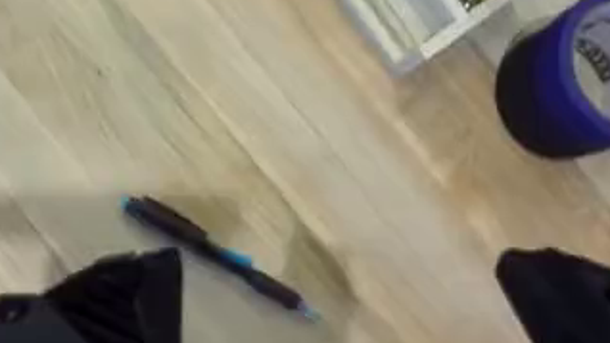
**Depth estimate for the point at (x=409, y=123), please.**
around 503 millimetres

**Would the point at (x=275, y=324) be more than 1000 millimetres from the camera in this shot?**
nope

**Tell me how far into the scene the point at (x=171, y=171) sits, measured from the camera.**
around 446 millimetres

